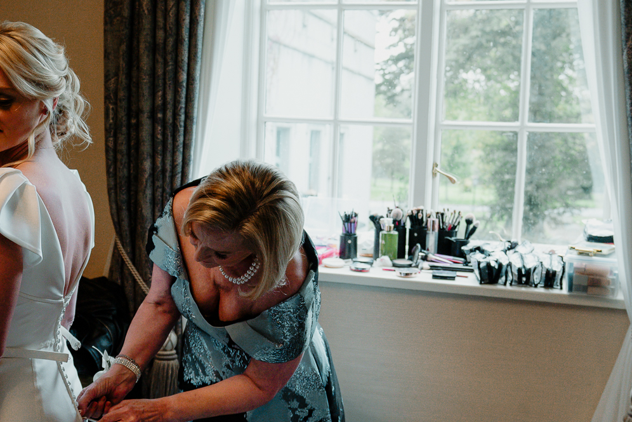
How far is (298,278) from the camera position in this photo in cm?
152

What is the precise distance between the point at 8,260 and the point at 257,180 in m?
0.48

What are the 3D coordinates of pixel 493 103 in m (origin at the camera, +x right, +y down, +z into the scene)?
(0.66, -0.40, 2.52)

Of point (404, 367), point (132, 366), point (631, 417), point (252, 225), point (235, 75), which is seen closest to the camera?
point (252, 225)

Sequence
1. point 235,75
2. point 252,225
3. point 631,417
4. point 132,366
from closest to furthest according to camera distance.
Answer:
point 252,225
point 132,366
point 631,417
point 235,75

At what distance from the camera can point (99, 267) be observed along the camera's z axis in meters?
2.67

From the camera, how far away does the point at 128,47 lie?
2.40 metres

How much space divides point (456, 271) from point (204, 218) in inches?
48.2

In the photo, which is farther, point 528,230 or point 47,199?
point 528,230

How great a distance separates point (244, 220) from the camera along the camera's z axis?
1.35m

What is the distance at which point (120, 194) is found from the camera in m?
2.42

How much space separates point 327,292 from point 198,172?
0.62 metres

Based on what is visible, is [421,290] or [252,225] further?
[421,290]

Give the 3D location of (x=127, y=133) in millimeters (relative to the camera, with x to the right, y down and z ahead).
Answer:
(-655, -272, 2411)

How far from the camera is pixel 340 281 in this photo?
234cm

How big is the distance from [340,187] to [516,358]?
0.96m

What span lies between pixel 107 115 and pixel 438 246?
127cm

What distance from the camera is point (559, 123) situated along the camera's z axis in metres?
2.44

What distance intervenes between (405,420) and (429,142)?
1006 millimetres

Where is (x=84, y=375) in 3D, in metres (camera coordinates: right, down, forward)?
(-0.76, 0.54, 2.30)

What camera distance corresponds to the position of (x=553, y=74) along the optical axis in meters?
2.43

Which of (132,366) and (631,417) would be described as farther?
(631,417)

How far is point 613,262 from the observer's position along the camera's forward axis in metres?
2.11
